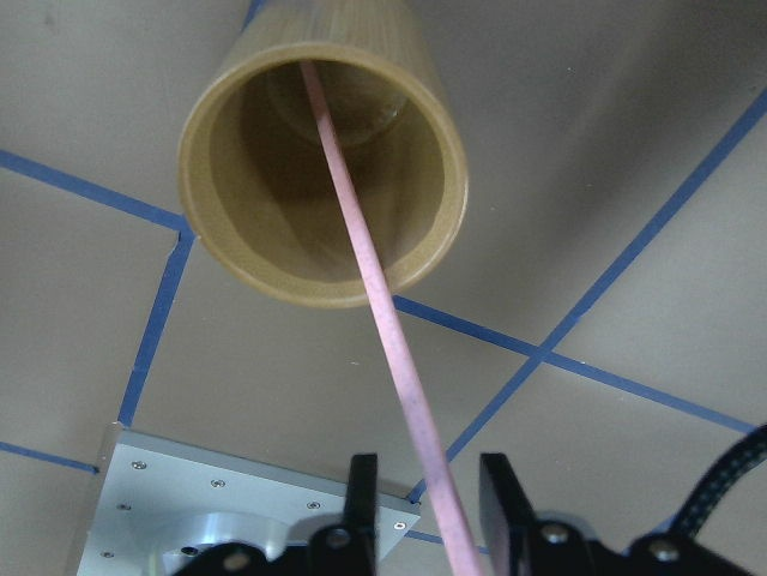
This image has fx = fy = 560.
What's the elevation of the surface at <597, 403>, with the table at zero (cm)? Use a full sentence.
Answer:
Measured up from the table, the surface at <597, 403> is at 0 cm.
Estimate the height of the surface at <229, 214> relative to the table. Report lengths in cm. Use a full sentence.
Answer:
Relative to the table, the height of the surface at <229, 214> is 11 cm.
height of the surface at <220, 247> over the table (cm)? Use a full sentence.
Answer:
Measured up from the table, the surface at <220, 247> is at 12 cm.
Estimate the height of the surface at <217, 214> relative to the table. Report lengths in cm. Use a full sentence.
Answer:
Measured up from the table, the surface at <217, 214> is at 12 cm.
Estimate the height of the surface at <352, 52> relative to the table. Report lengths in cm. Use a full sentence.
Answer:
The surface at <352, 52> is 12 cm above the table.
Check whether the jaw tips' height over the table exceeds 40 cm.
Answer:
No
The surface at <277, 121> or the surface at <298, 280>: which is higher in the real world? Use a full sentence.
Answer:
Of the surface at <277, 121> and the surface at <298, 280>, the surface at <298, 280> is higher.
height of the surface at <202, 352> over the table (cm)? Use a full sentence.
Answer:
The surface at <202, 352> is 0 cm above the table.
